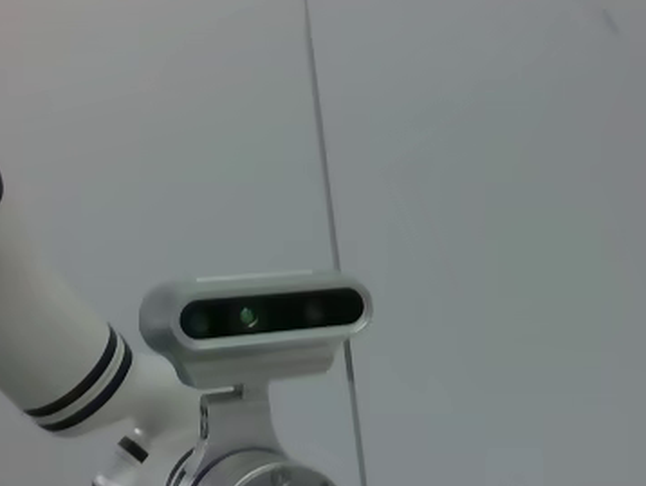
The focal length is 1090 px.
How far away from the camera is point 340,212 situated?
83.2 centimetres

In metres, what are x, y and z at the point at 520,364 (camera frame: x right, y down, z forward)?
(0.154, 0.094, 0.842)

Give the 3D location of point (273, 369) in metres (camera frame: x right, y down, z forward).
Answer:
(-0.019, 0.050, 0.428)

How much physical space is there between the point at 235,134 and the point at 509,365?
0.275 meters

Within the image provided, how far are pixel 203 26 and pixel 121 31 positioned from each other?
2.31 inches

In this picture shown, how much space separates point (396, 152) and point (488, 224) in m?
0.091

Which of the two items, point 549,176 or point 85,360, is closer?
point 85,360

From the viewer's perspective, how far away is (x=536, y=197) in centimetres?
84.4

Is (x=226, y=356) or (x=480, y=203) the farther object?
(x=480, y=203)

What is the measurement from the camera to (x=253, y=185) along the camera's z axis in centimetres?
82.5

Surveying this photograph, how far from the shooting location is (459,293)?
0.839 m

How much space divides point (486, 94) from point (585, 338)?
0.674ft

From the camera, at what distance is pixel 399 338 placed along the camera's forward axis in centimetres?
83.5

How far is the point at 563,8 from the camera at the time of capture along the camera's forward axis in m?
0.845

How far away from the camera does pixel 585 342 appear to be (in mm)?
845

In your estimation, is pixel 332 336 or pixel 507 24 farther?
pixel 507 24

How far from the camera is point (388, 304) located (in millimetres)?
835

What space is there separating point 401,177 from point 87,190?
233 mm

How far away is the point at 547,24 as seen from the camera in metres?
0.844

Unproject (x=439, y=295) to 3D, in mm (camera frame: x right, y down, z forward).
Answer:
(90, 40, 838)

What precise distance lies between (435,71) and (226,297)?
47.2cm
